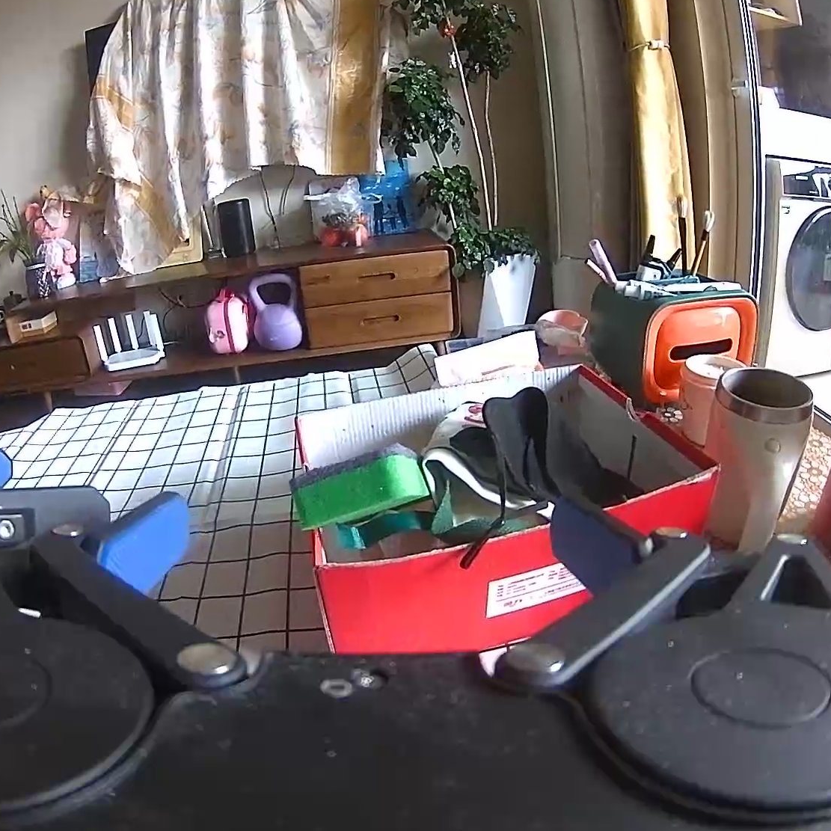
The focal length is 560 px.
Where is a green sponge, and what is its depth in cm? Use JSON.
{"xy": [357, 488], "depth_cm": 28.7}
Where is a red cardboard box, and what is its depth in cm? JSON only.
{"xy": [419, 603], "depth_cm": 29.6}
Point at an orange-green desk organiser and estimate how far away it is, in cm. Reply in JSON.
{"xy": [639, 342], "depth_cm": 55.5}
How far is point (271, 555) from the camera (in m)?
0.446
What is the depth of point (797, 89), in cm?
144.1
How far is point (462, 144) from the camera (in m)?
1.794
